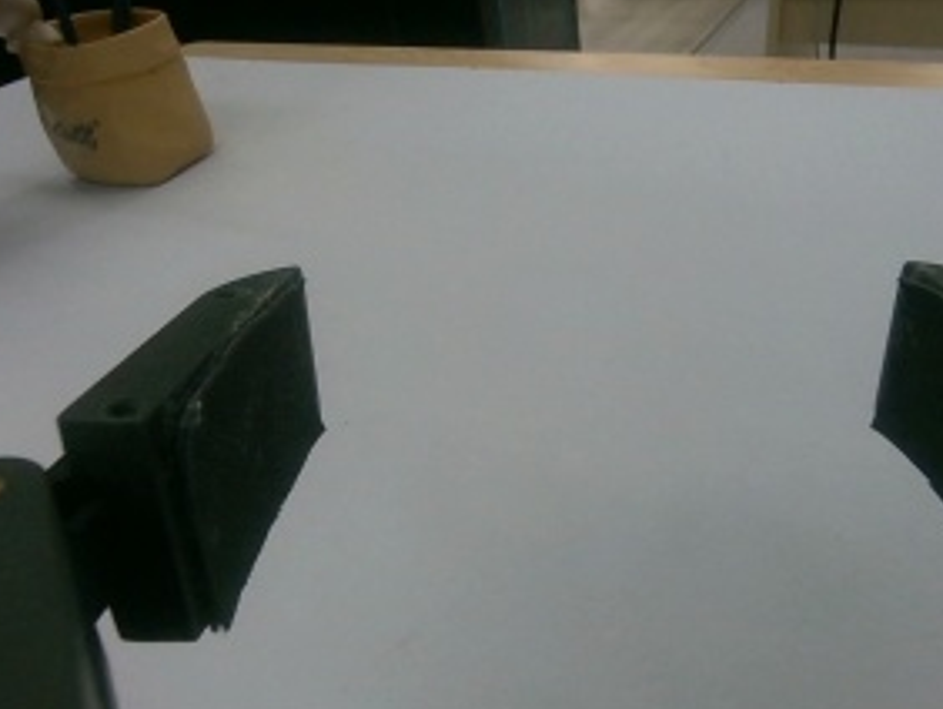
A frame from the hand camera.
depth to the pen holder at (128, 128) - 37.6 centimetres
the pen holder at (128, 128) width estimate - 7.9 centimetres
